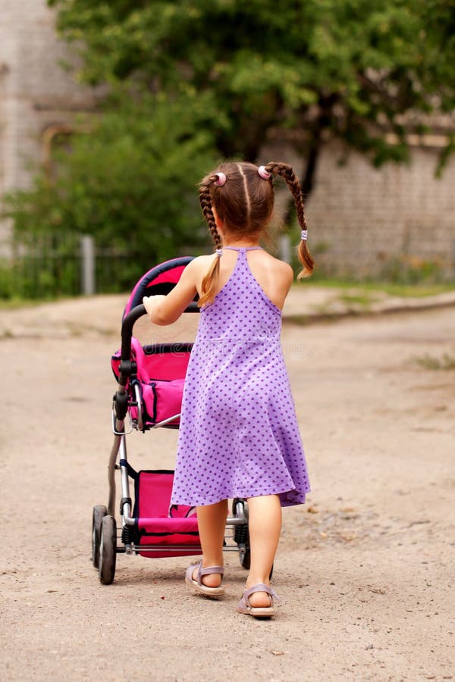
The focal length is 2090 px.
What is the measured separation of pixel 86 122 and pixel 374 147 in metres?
6.32

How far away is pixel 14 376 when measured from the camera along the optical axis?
18.7 meters

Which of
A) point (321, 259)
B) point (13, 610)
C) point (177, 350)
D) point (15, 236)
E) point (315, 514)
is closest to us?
point (13, 610)

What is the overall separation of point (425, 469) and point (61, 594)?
15.0ft

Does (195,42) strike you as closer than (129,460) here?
No

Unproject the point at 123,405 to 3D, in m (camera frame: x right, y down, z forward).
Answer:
(-0.39, 0.24, 7.82)

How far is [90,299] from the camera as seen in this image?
30.0 metres

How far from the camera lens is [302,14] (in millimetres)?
35957

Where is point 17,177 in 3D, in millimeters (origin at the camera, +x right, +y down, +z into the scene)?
(-4072, -3162, 40503)

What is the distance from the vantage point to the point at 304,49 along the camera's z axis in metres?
37.2

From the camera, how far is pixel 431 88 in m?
20.9

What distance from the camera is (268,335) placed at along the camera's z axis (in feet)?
23.7

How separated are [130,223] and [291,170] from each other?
26.1 m

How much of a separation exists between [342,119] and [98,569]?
34.6 meters

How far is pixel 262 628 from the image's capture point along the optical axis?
661 cm

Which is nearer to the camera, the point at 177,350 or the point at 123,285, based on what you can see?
the point at 177,350

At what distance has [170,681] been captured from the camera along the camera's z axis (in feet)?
18.4

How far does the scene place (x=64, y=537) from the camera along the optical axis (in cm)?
933

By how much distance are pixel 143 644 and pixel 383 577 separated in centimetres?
231

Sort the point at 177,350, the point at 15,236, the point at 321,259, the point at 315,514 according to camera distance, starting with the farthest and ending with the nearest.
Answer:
the point at 321,259 → the point at 15,236 → the point at 315,514 → the point at 177,350

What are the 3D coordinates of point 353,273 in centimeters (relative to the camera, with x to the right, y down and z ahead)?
(257, -138, 4257)

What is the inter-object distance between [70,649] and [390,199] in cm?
4387

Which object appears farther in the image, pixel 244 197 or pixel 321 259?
pixel 321 259
